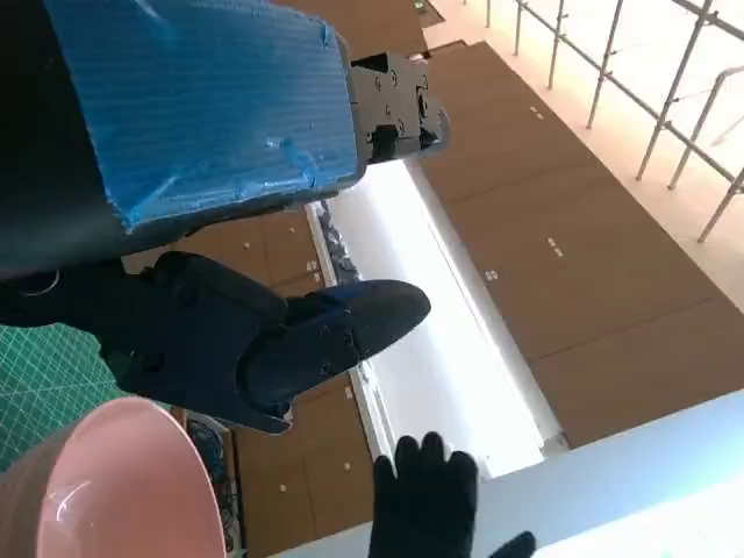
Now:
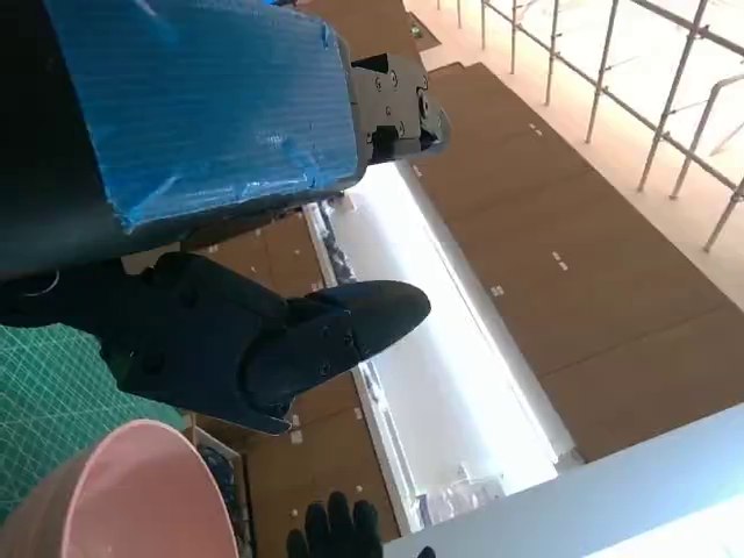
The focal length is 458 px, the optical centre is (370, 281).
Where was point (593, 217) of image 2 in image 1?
[590, 205]
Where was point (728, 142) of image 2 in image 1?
[730, 132]
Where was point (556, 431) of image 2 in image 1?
[543, 416]
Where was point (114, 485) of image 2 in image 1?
[97, 462]
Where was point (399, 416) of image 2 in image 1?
[390, 394]
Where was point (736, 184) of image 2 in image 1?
[734, 176]
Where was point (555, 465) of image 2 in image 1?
[540, 449]
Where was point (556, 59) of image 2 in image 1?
[561, 41]
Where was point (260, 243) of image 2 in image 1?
[256, 222]
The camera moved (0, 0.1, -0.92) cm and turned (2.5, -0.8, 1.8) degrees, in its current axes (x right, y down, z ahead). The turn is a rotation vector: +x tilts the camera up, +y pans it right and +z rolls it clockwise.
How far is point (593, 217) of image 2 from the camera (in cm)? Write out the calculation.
Match in image 1: (590, 205)
Lens distortion: small
With the camera's turn undone = (590, 205) rotated by (-2.5, 0.8, -1.8) degrees = (594, 218)
Shift in x = 594 - 593 = 1 px, too small to triangulate
Depth by eye ≈ 221.9 cm
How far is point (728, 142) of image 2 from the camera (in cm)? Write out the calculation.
Match in image 1: (730, 132)
Lens distortion: small
With the camera's turn undone = (730, 132) rotated by (-2.5, 0.8, -1.8) degrees = (731, 141)
Shift in x = 731 - 728 = 3 px, too small to triangulate
Depth by eye ≈ 251.1 cm
